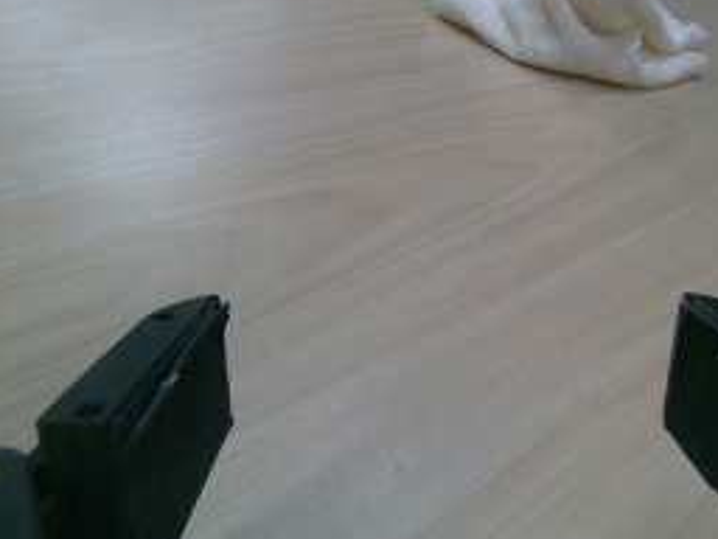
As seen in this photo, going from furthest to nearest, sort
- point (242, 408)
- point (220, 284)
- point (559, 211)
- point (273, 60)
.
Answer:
1. point (273, 60)
2. point (559, 211)
3. point (220, 284)
4. point (242, 408)

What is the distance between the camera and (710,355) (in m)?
0.083

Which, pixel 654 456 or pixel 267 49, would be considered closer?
pixel 654 456

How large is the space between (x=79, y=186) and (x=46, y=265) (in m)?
0.035

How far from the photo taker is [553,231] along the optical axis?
23.4 cm

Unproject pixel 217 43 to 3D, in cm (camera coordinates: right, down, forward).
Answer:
(-6.3, -10.1, 28.0)

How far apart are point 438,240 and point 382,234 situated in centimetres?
2.1

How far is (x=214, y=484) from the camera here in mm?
144

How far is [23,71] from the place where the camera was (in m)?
0.238

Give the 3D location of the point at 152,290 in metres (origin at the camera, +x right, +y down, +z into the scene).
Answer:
(-0.059, 0.006, 0.178)

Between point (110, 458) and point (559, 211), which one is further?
point (559, 211)

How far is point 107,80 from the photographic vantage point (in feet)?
0.803

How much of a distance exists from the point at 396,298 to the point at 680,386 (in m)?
0.111

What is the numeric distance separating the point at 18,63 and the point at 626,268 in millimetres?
245

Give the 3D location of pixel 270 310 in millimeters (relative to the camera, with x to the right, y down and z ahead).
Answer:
(-26, 12, 182)

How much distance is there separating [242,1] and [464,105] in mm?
125

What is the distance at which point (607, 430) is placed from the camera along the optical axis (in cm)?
17.5

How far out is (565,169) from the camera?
265 millimetres

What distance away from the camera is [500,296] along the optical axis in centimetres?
20.4

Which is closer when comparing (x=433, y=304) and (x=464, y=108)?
(x=433, y=304)

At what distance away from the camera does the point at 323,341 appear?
7.01 inches

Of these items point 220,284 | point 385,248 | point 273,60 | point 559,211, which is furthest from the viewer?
point 273,60

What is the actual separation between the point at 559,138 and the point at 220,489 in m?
0.220
